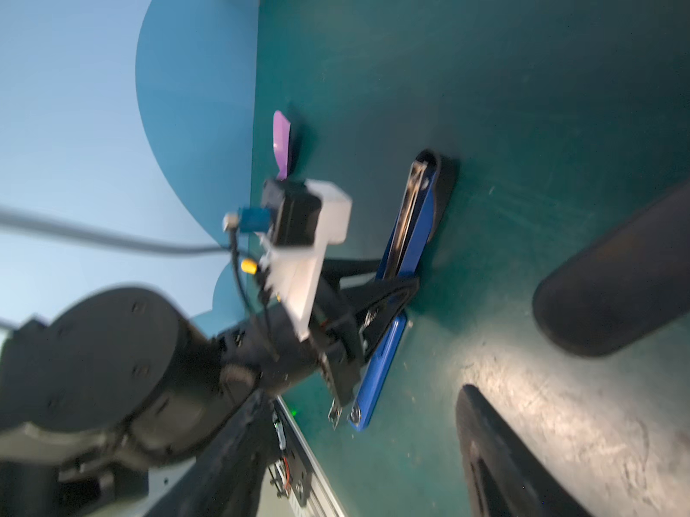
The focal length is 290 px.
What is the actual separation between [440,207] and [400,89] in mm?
119

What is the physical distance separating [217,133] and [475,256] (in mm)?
603

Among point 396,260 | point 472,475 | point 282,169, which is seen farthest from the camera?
point 282,169

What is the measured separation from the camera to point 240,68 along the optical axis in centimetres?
60.3

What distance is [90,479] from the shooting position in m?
0.160

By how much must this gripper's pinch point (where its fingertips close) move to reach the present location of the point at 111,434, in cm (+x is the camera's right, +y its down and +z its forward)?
(-10.4, 2.8, 3.8)

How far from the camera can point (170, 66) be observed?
1.787 ft

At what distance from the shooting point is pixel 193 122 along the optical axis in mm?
590

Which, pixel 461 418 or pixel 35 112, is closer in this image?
pixel 461 418

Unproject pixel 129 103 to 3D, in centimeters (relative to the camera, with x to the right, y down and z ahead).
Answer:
(-39.4, -26.7, 53.1)

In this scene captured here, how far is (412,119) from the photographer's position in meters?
0.248

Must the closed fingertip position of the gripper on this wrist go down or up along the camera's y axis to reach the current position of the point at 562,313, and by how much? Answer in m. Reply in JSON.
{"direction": "up", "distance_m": 0.026}

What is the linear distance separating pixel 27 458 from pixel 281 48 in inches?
21.15

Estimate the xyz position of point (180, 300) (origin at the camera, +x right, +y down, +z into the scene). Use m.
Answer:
(-0.366, 0.085, 0.679)

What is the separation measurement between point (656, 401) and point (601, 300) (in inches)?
3.96

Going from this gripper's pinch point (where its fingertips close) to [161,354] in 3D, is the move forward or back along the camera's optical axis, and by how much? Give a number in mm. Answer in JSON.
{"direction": "forward", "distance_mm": 33}

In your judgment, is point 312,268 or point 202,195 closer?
point 312,268

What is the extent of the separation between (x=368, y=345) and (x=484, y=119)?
0.179 m

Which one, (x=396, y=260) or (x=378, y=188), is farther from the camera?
(x=378, y=188)

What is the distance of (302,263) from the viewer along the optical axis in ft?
0.605

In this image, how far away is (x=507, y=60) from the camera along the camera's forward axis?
177 millimetres

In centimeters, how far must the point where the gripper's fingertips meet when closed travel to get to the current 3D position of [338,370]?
10.1

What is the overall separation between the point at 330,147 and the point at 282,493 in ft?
1.791

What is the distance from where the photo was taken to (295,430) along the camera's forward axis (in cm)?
49.6

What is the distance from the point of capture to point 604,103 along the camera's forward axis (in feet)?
0.459

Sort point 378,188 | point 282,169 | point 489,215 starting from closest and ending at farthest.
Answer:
1. point 489,215
2. point 378,188
3. point 282,169

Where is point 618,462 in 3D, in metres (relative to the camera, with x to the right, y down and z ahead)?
(0.141, 0.098, 0.151)
